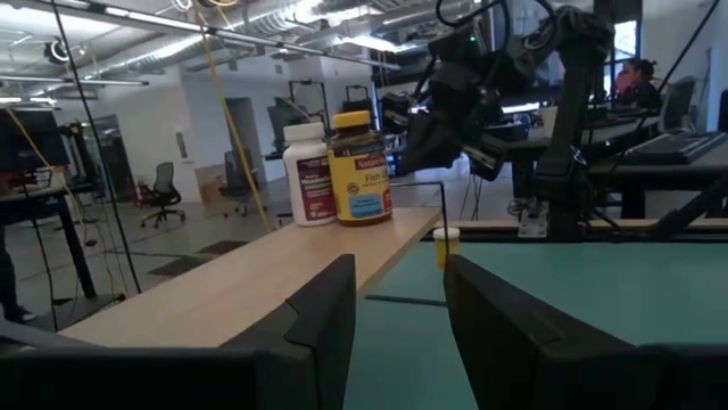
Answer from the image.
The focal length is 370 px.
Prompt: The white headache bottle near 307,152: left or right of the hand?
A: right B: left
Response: B: left

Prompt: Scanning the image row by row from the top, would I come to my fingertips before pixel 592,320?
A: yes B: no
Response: A: yes

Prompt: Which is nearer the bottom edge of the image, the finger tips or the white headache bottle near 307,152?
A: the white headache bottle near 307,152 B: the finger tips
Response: B: the finger tips

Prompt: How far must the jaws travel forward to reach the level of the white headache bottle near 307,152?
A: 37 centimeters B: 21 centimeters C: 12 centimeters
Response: A: 37 centimeters

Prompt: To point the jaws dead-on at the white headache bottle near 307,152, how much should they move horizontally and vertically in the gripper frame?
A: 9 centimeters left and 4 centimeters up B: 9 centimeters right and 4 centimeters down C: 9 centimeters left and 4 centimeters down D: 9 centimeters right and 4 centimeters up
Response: C: 9 centimeters left and 4 centimeters down

